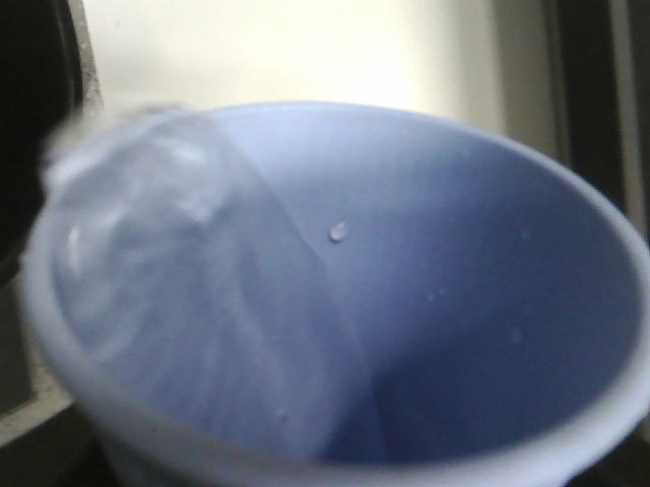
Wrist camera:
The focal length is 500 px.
Calculate the distance from point x=475, y=282 to point x=486, y=276. (in metres) Format: JSON

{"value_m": 0.003}

Determine whether point x=633, y=255 is positioned farther from the camera than point x=486, y=276. Format: JSON

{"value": false}

Are the camera and point x=504, y=252 separated by more than 0.06 m? Format: JSON

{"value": true}

camera to point x=273, y=331 distance pls
(in metres) Format: JSON

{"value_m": 0.106}

